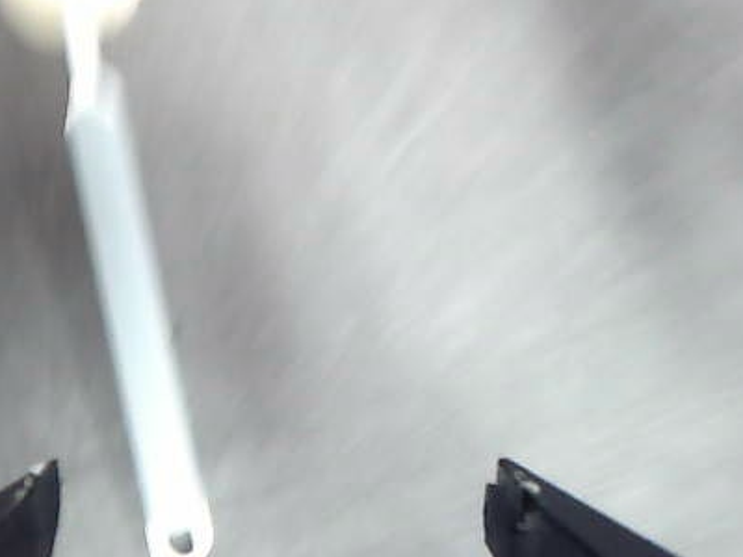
**Please estimate the fingertips' distance from the brush handle at 134,322.
[A] 16cm
[B] 10cm
[C] 27cm**
[A] 16cm

